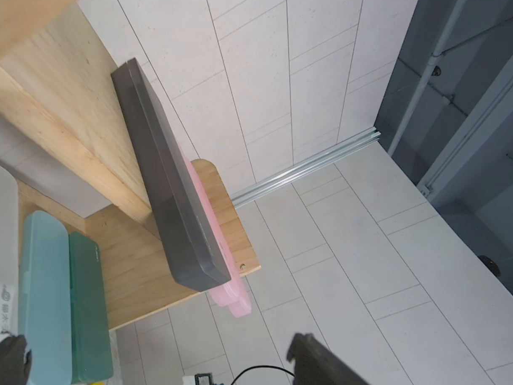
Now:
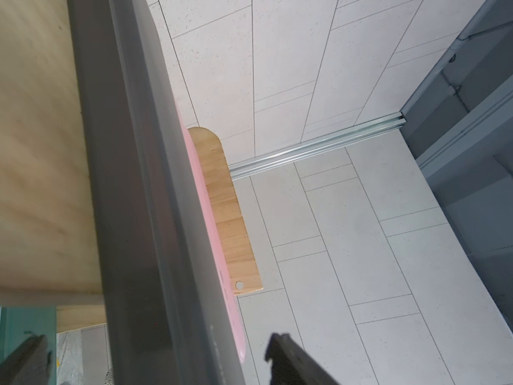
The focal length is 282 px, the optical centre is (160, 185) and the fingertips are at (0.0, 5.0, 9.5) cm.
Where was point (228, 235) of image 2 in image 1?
[230, 231]
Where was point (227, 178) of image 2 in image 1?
[224, 193]
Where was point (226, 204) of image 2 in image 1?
[225, 210]
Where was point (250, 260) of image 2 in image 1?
[248, 247]
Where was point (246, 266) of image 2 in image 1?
[246, 252]
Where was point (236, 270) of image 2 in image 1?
[239, 256]
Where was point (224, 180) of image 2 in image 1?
[222, 193]
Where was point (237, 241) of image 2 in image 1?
[237, 235]
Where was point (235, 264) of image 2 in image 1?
[238, 252]
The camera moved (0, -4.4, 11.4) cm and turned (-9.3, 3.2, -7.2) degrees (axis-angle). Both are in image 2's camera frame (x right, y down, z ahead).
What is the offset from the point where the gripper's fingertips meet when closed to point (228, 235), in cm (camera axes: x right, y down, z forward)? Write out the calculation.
Match in image 1: (230, 231)
Lens distortion: small
Without the rotation = (230, 231) rotated by (9.3, -3.2, 7.2) degrees = (209, 192)
Parallax in y = 192 - 235 = -43 px
Pixels from centre = 192 - 185 = 7 px
Depth = (focal length × move down - pixels from centre × move ahead) / parallax = (282 × (-4.4) - 7 × 11.4) / (-43) = (-1240.8 - 79.8) / (-43) = -1320.6 / (-43) = 30.7 cm
Right of the camera ≈ 7.4 cm
Down from the camera ≈ 5.1 cm
From the fingertips = (right, down, depth) - fingertips = (7.4, 5.1, 30.7) - (0.0, 5.0, 9.5) = (7.4, 0.1, 21.2) cm
Between the fingers? no
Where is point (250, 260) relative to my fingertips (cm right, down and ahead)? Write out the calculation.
Match in image 1: (248, 247)
Lens distortion: small
Without the rotation = (248, 247) rotated by (9.3, -3.2, 7.2) degrees = (224, 209)
Parallax in y = 209 - 260 = -51 px
Pixels from centre = 209 - 185 = 24 px
Depth = (focal length × move down - pixels from centre × move ahead) / parallax = (282 × (-4.4) - 24 × 11.4) / (-51) = (-1240.8 - 273.6) / (-51) = -1514.4 / (-51) = 29.7 cm
Right of the camera ≈ 9.5 cm
Down from the camera ≈ 7.4 cm
From the fingertips = (right, down, depth) - fingertips = (9.5, 7.4, 29.7) - (0.0, 5.0, 9.5) = (9.5, 2.4, 20.2) cm
Between the fingers? no
